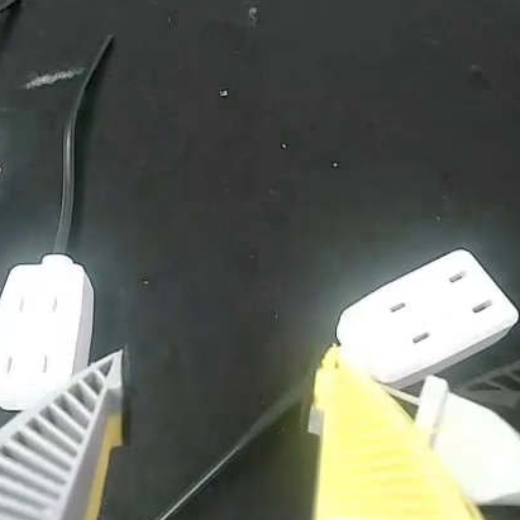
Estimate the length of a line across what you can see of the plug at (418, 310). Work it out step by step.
Physical size ~ 3.1 cm
Edges: (402, 278), (446, 366)
Apparent size = sqrt((446 - 402)**2 + (366 - 278)**2) = 98 px
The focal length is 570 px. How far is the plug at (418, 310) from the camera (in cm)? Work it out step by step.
Depth = focal length * physical size / apparent size = 570 * 3.1 / 98 = 18.0 cm
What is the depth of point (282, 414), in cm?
18.9
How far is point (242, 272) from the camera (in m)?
0.217
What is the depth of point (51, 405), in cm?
10.4
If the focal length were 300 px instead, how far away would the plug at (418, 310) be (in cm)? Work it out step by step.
Depth = focal length * physical size / apparent size = 300 * 3.1 / 98 = 9.5 cm
